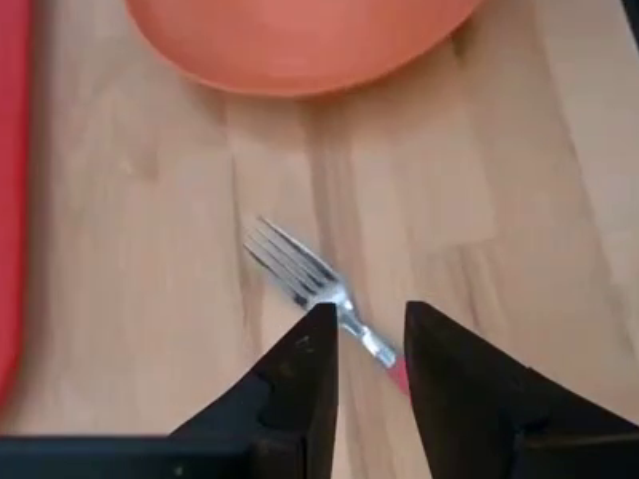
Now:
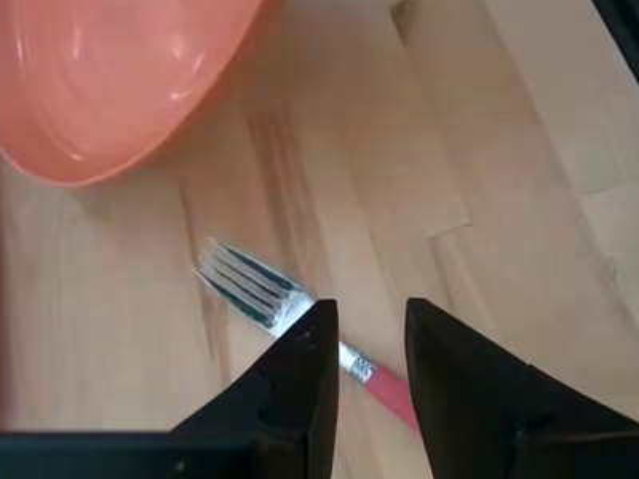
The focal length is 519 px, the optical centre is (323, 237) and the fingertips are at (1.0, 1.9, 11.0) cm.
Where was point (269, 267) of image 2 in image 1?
[310, 251]
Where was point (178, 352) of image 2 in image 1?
[213, 315]
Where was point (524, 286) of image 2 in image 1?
[540, 300]
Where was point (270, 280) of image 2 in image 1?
[310, 263]
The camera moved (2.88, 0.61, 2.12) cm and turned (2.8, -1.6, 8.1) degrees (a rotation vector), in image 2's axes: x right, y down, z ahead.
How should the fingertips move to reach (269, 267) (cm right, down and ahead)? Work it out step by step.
Match in image 1: (310, 251)
Lens distortion: small
With the camera's turn undone = (310, 251) rotated by (-2.8, 1.6, -8.1) degrees = (328, 277)
Parallax in x = 328 - 269 = 59 px
Pixels from centre = 328 - 323 = 5 px
Depth = (focal length * move right - pixels from centre * move ahead) / parallax = (519 * 2.88 - 5 * 2.12) / 59 = (1494.72 - 10.6) / 59 = 1484.12 / 59 = 25.2 cm
Right of the camera = (x - centre x) * depth / focal length = (269 - 323) * 25.2 / 519 = -2.6 cm
Down from the camera = (y - centre y) * depth / focal length = (267 - 237) * 25.2 / 519 = 1.5 cm
From the fingertips = (right, down, depth) - fingertips = (-2.6, 1.5, 25.2) - (1.0, 1.9, 11.0) = (-3.6, -0.4, 14.2) cm
Between the fingers? no
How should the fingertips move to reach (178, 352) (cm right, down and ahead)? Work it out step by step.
Match in image 1: (213, 315)
Lens distortion: small
With the camera's turn undone = (213, 315) rotated by (-2.8, 1.6, -8.1) degrees = (241, 354)
Parallax in x = 241 - 178 = 63 px
Pixels from centre = 241 - 323 = -82 px
Depth = (focal length * move right - pixels from centre * move ahead) / parallax = (519 * 2.88 - (-82) * 2.12) / 63 = (1494.72 - (-173.84)) / 63 = 1668.56 / 63 = 26.5 cm
Right of the camera = (x - centre x) * depth / focal length = (178 - 323) * 26.5 / 519 = -7.4 cm
Down from the camera = (y - centre y) * depth / focal length = (352 - 237) * 26.5 / 519 = 5.9 cm
From the fingertips = (right, down, depth) - fingertips = (-7.4, 5.9, 26.5) - (1.0, 1.9, 11.0) = (-8.4, 4.0, 15.5) cm
Between the fingers? no
